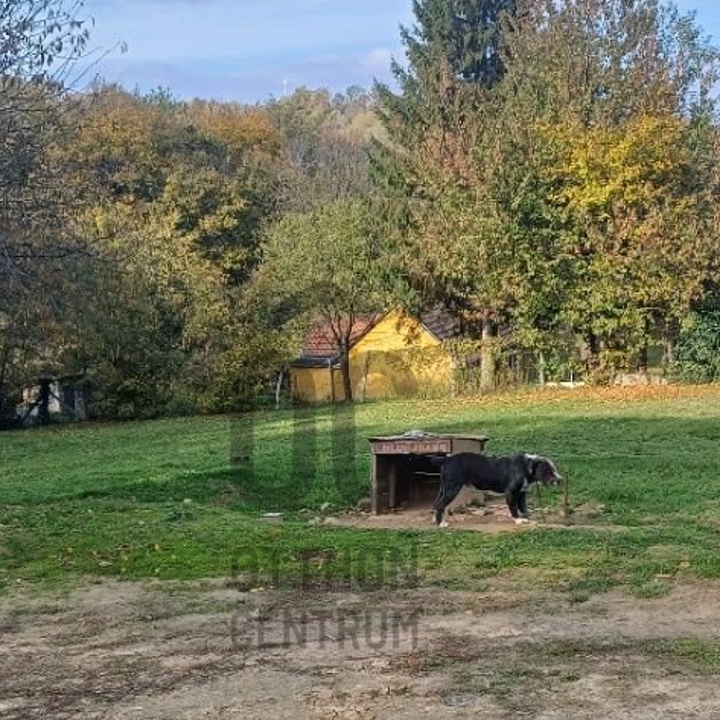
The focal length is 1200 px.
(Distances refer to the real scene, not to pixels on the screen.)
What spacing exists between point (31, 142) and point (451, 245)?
2007 centimetres

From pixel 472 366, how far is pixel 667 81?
9.16 meters

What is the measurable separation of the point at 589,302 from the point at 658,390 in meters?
3.10

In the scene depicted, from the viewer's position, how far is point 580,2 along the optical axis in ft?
110

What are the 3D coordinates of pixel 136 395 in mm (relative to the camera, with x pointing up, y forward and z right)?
(-955, 32216, -6061)

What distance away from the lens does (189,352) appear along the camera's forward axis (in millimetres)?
32517

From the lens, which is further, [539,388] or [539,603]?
[539,388]

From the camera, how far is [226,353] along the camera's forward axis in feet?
106

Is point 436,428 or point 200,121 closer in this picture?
point 436,428

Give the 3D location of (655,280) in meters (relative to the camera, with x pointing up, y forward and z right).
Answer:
(1.98, 30.92, 7.49)

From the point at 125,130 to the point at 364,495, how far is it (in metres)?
29.5

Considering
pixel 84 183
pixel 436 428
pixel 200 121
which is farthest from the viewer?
pixel 200 121

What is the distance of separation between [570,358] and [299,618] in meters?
24.8

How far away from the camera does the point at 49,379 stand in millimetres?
32741

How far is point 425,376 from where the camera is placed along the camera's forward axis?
3557cm

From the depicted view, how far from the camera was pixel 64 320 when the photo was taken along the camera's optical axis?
44.3 ft

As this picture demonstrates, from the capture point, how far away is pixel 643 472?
1529 cm

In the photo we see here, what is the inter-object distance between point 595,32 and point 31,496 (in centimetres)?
2375

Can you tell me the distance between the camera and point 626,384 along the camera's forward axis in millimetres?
31000

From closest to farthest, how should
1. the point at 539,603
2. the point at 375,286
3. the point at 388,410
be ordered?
the point at 539,603 → the point at 388,410 → the point at 375,286

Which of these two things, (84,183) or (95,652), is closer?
(95,652)

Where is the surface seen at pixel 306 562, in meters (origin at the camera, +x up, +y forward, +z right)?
(-1.60, 9.33, -0.42)

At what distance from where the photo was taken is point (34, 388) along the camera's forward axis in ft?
110
